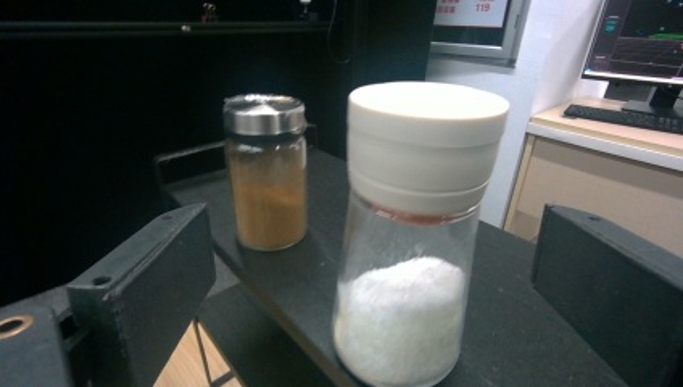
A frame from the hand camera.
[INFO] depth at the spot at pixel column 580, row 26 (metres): 1.272
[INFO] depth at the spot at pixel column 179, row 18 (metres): 1.103
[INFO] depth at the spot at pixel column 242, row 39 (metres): 1.233
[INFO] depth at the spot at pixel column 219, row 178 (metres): 0.400
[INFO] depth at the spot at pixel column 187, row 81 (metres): 1.173
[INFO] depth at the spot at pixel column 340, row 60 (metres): 1.487
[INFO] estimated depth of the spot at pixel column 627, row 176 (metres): 1.157
